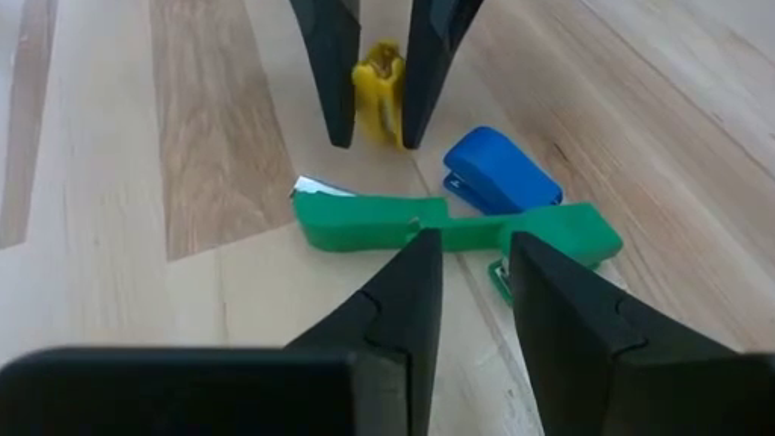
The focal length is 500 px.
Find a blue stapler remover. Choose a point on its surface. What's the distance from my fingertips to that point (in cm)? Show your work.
Where the fingertips would meet: at (479, 249), depth ≈ 10.9 cm
Blue stapler remover: at (495, 179), depth ≈ 15.8 cm
Ahead = object depth - fingertip depth = 15.8 - 10.9 = 4.9 cm
Right of the fingertips ≈ 1.0 cm
Down from the fingertips ≈ -1.4 cm
Straight-line distance = sqrt(ahead^2 + right^2 + down^2) = sqrt(4.9^2 + 1.0^2 + (-1.4)^2) = 5.2 cm
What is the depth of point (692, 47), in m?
0.232
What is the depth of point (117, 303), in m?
0.150
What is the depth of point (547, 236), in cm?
13.9
